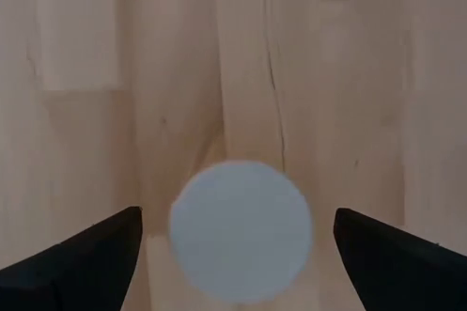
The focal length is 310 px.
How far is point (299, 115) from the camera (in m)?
0.159
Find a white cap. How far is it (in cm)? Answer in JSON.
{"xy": [241, 257], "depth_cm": 9.6}
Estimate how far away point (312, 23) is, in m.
0.155
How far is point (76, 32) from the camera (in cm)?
15.6
